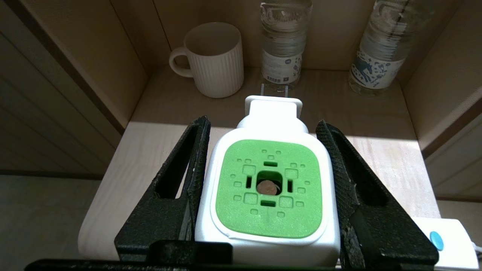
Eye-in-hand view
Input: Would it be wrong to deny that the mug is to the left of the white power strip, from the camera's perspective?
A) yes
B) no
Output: A)
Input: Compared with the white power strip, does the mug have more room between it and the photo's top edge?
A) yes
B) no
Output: B)
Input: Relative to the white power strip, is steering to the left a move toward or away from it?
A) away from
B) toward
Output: A)
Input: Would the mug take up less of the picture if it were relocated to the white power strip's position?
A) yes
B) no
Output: B)
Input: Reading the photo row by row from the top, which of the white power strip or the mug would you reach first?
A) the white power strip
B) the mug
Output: B)
